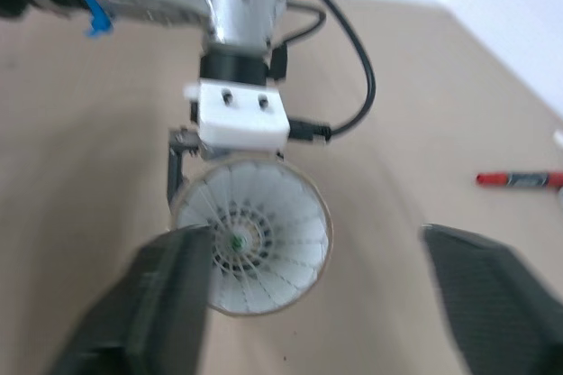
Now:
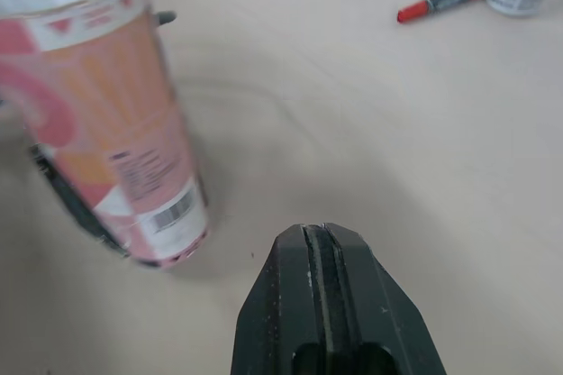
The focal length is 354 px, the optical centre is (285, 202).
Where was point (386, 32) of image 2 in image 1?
[463, 187]
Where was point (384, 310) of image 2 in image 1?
on the gripper
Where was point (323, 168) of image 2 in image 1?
[373, 300]
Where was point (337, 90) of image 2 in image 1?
[405, 226]
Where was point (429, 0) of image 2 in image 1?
[510, 174]
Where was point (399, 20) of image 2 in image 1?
[478, 181]
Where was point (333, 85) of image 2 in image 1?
[404, 220]
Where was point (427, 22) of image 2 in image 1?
[501, 192]
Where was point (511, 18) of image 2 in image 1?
out of view
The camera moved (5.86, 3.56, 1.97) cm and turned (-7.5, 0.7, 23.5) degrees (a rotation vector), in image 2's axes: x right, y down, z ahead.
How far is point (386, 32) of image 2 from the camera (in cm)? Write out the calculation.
Same point in image 1: (463, 187)
Lens distortion: small
Without the rotation = (463, 187) rotated by (7.5, -0.7, -23.5) degrees = (432, 71)
Parallax in x = 432 - 386 = 46 px
Pixels from centre = 432 - 285 = 147 px
Depth = (focal length * move right - pixels from centre * move ahead) / parallax = (354 * 5.86 - 147 * 1.97) / 46 = (2074.44 - 289.59) / 46 = 1784.85 / 46 = 38.8 cm
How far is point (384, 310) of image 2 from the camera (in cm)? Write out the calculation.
Same point in image 1: it moves with the camera, so can't triangulate
Estimated depth: about 6.3 cm
